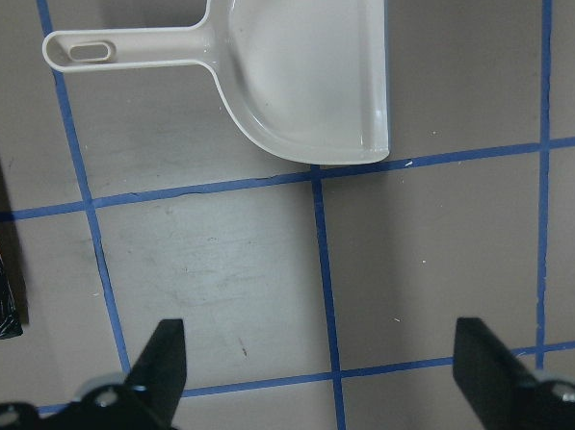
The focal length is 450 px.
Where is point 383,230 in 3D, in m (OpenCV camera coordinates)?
(0.104, 0.017, 0.486)

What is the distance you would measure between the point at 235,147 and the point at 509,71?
11.22 inches

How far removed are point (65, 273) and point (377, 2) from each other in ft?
1.395

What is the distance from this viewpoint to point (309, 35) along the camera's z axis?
43.1 cm

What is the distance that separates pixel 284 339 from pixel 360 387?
11.1 cm

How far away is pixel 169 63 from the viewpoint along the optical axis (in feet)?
1.217

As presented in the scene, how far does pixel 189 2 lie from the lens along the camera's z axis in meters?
0.426

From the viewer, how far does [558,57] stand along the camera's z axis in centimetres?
44.5

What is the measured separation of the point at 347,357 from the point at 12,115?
441 millimetres

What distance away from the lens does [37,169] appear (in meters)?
0.462

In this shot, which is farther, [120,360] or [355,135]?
[120,360]

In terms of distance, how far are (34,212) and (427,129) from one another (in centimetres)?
41.8

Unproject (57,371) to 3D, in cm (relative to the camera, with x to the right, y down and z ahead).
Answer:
(-26.6, 18.2, 52.1)

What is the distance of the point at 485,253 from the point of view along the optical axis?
1.623 feet

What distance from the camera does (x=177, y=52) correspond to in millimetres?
377

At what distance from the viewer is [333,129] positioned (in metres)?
0.452

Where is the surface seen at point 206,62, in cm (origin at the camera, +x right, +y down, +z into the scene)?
(-6.9, -13.0, 38.2)

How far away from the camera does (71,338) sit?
0.511 metres

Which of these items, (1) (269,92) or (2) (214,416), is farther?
(2) (214,416)

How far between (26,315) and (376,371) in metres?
0.403

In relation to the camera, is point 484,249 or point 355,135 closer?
point 355,135

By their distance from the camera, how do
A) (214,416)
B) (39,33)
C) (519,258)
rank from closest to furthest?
(39,33)
(519,258)
(214,416)

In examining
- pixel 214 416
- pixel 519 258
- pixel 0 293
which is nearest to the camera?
pixel 0 293
